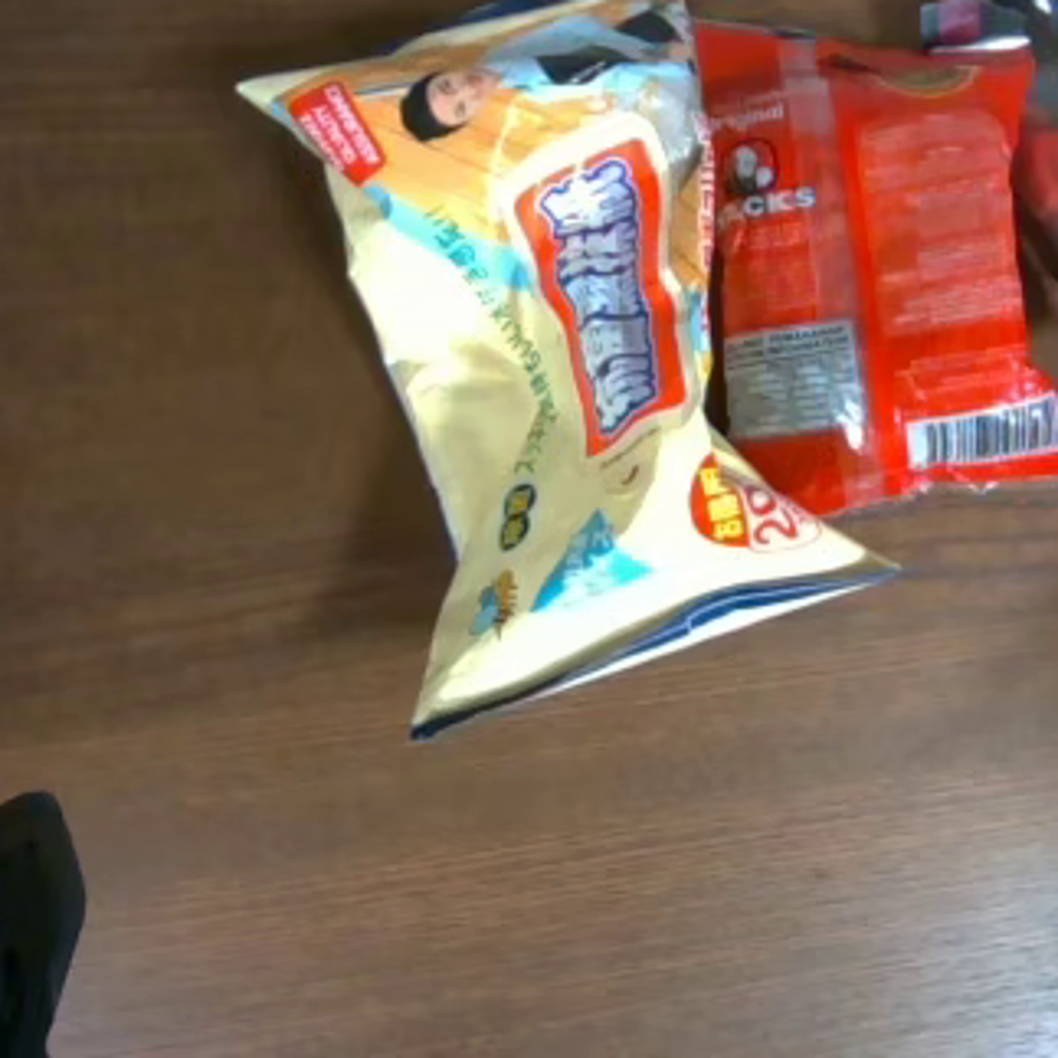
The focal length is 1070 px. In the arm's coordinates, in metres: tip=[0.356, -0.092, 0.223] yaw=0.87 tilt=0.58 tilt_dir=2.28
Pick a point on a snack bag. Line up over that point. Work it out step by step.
Snack bag: at (509, 139)
Spot straight below the gripper: (528, 678)
Offset right in the image: about -0.008 m
Offset up in the image: about 0.143 m
Image right, in the arm's axes = (cos(yaw), sin(yaw)) = (cos(0.87), sin(0.87)) = (0.645, 0.764)
Image up, in the arm's axes = (-sin(yaw), cos(yaw)) = (-0.764, 0.645)
Move = offset right * image right + offset up * image up = -0.008 * (0.645, 0.764) + 0.143 * (-0.764, 0.645) = (-0.114, 0.086) m
New position = tip + move = (0.356, -0.092) + (-0.114, 0.086) = (0.242, -0.006) m
Distance to move = sqrt((-0.114)^2 + 0.086^2) = 0.143 m
Lined up already (within 0.02 m)? 0.143 >= 0.02, so no
